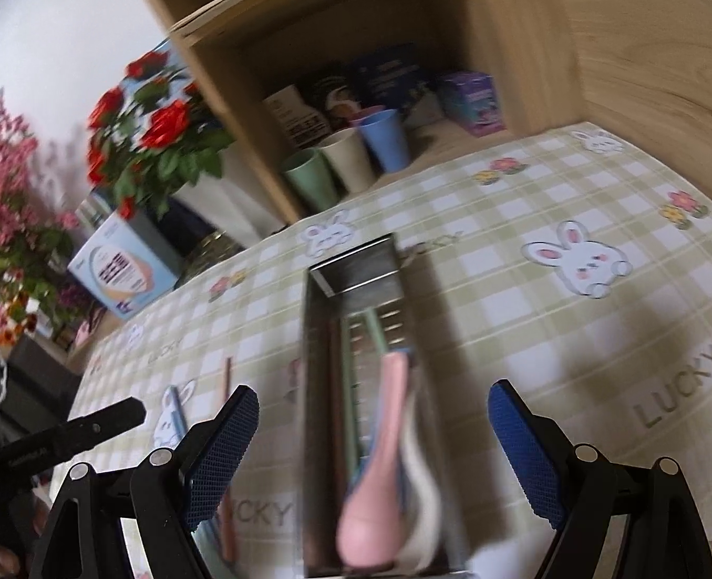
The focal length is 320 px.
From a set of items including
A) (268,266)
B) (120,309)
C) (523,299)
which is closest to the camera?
(523,299)

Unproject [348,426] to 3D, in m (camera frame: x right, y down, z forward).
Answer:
(-0.007, 0.104, 0.232)

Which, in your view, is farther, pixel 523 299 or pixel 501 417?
pixel 523 299

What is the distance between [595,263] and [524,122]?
13.05 inches

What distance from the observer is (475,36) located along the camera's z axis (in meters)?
0.41

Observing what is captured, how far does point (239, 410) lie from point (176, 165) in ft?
1.40

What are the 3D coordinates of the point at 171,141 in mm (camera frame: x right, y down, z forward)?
(-246, -198, 350)

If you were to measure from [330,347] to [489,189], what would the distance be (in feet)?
0.88

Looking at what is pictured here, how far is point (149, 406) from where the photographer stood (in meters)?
0.37

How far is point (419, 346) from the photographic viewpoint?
0.21 metres

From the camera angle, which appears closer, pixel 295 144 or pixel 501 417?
pixel 501 417

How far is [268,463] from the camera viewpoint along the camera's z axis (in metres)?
0.24

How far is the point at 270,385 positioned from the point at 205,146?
0.33m

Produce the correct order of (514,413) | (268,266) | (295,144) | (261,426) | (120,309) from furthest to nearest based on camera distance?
(120,309)
(295,144)
(268,266)
(261,426)
(514,413)

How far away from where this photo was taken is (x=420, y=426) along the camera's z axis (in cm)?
18.9

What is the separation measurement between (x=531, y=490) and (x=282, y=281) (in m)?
0.38

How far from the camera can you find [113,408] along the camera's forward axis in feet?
0.50

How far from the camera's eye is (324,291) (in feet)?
1.11

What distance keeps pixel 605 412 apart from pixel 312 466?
19.6cm

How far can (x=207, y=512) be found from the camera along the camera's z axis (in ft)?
0.22

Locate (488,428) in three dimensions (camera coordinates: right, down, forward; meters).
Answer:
(0.086, 0.090, 0.185)

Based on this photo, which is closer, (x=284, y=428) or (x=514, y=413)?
(x=514, y=413)

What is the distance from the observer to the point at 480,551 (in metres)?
0.13
